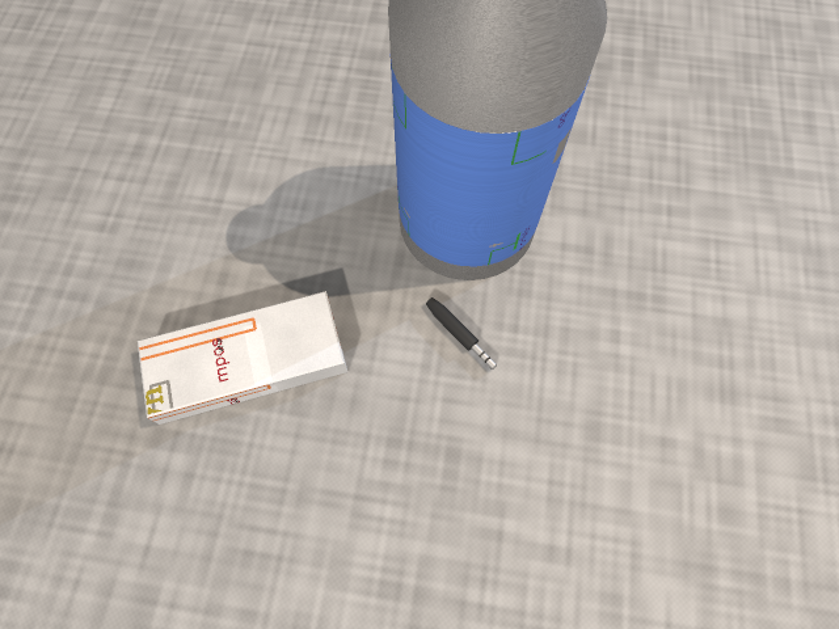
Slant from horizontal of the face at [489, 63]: 60 deg
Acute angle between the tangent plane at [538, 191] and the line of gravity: 1 deg
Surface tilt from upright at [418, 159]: 0 deg
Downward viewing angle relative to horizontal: 68 deg
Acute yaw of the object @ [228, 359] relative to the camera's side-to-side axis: 16 deg
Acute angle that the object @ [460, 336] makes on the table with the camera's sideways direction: 48 deg
